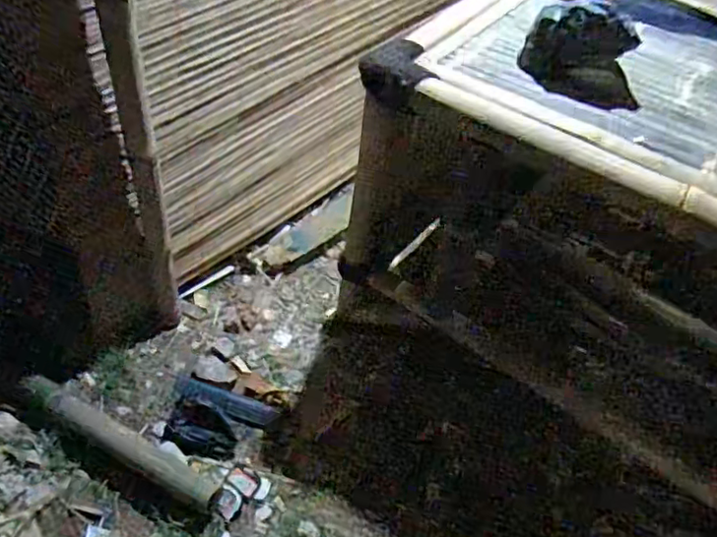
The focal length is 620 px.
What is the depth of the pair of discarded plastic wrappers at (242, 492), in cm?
148.6
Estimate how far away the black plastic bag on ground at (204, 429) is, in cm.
168.3
